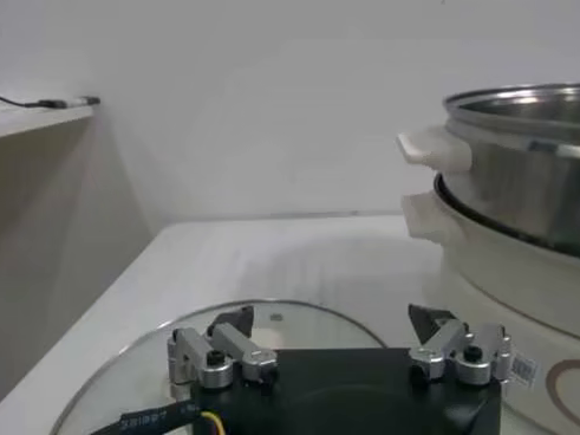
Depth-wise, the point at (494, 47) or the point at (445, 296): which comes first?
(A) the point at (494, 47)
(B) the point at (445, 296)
(B)
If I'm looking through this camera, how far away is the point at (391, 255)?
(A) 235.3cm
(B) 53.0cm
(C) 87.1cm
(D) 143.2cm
(B)
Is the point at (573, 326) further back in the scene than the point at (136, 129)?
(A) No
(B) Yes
(A)
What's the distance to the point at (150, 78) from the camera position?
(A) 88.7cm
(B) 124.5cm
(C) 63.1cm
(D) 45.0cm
(C)
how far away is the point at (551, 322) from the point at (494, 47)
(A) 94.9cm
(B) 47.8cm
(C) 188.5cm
(B)
